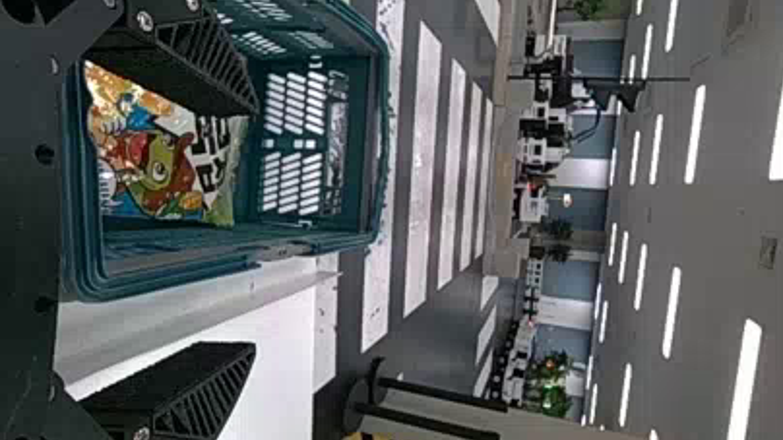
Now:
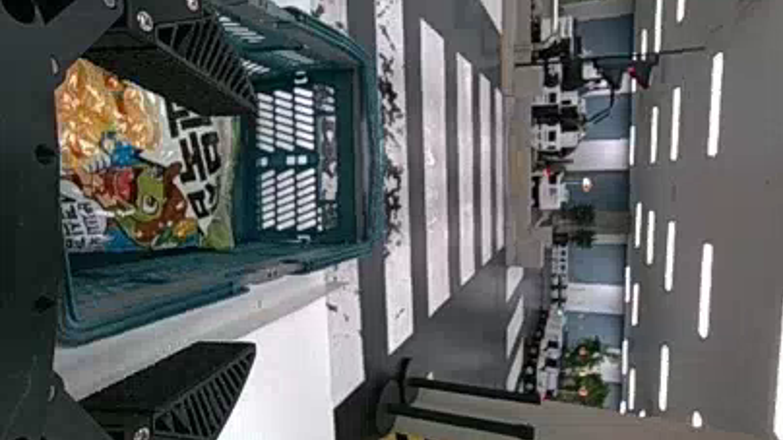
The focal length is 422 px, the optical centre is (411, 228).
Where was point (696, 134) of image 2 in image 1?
[675, 161]
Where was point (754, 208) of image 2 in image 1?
[724, 237]
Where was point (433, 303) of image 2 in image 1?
[409, 305]
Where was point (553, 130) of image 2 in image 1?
[539, 145]
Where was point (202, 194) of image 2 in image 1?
[210, 168]
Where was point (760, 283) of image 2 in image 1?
[724, 309]
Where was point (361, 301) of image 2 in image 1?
[338, 297]
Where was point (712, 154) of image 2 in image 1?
[688, 181]
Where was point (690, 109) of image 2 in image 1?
[671, 136]
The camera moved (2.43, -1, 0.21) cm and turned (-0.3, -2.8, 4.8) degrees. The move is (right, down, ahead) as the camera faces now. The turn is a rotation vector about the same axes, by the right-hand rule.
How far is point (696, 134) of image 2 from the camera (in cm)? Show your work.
In image 1: (675, 161)
Lens distortion: small
With the camera's turn undone = (675, 161) rotated by (0.3, 2.8, -4.8) degrees = (698, 133)
Shift in x = 698 − 696 = 2 px, too small to triangulate
Depth by eye ≈ 610.5 cm
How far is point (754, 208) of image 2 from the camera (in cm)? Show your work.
In image 1: (724, 237)
Lens distortion: small
With the camera's turn undone = (724, 237) rotated by (0.3, 2.8, -4.8) degrees = (757, 207)
Shift in x = 757 − 754 = 3 px, too small to triangulate
Depth by eye ≈ 405.1 cm
